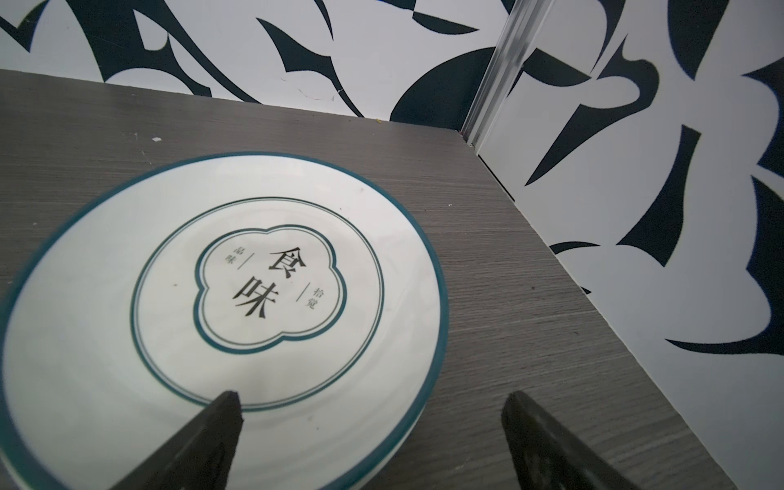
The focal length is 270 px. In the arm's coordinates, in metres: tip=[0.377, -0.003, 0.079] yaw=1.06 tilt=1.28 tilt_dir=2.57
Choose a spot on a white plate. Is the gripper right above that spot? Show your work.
White plate: pixel (249, 272)
Spot straight below the gripper: (369, 424)
Gap right in the picture ≈ -0.072 m
Gap up in the picture ≈ 0.073 m
Picture right, in the arm's axes = (cos(yaw), sin(yaw)) = (cos(1.06), sin(1.06)) = (0.489, 0.872)
Picture up, in the arm's axes = (-sin(yaw), cos(yaw)) = (-0.872, 0.489)
Move = gap right · picture right + gap up · picture up = -0.072 · (0.489, 0.872) + 0.073 · (-0.872, 0.489) = (-0.099, -0.027) m
New position = tip + move = (0.377, -0.003) + (-0.099, -0.027) = (0.278, -0.030) m
Distance to move = √((-0.099)² + (-0.027)²) = 0.103 m
Lined up (within 0.02 m)? 0.103 ≥ 0.02, so no
